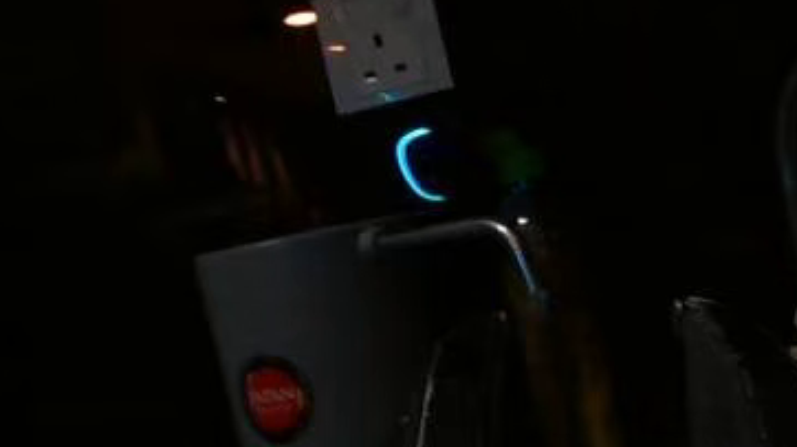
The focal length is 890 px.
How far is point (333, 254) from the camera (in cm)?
47.2
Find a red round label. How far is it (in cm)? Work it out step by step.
Position in the image: (274, 393)
Edge pixels: (276, 364), (276, 439)
Size in pixels = 439 - 364 = 75 px
Real size: about 4.1 cm
Depth = focal length * real size / size in pixels = 890 * 4.1 / 75 = 48.7 cm
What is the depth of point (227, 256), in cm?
47.9
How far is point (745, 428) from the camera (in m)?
0.081
